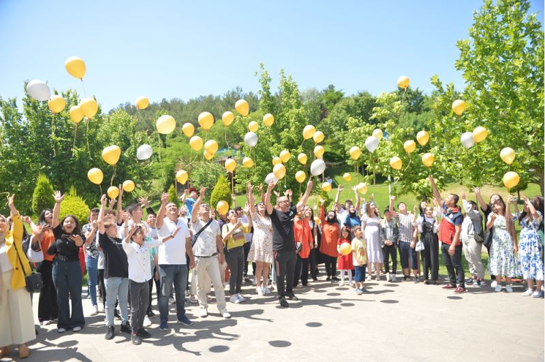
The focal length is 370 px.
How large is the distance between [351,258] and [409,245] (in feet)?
4.59

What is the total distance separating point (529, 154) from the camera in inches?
388

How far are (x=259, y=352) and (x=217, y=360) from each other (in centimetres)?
54

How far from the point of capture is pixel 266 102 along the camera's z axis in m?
19.1

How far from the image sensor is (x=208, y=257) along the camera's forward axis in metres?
6.44

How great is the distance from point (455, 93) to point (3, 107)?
26.0 m

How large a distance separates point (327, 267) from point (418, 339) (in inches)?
164

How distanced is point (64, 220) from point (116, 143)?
2660 centimetres

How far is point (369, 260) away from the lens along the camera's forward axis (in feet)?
28.8

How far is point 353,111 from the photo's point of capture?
51.4 metres

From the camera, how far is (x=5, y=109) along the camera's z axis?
23.8m

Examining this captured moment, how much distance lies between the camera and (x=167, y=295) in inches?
227

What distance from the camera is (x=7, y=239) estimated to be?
4.98 meters

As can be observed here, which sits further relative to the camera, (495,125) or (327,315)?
(495,125)

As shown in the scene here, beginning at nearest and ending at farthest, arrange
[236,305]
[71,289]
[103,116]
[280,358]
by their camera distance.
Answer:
1. [280,358]
2. [71,289]
3. [236,305]
4. [103,116]

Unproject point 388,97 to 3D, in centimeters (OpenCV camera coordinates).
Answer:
(476, -342, 1530)

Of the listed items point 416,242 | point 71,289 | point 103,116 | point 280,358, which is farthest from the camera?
point 103,116

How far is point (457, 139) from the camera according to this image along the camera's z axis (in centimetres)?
1088

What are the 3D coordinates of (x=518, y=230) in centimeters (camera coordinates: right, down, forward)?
(1185, 238, 1795)

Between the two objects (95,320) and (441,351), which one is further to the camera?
(95,320)

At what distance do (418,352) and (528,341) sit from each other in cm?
153

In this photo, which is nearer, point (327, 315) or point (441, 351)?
point (441, 351)

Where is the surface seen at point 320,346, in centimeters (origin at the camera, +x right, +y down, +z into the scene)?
(62, 215, 486)
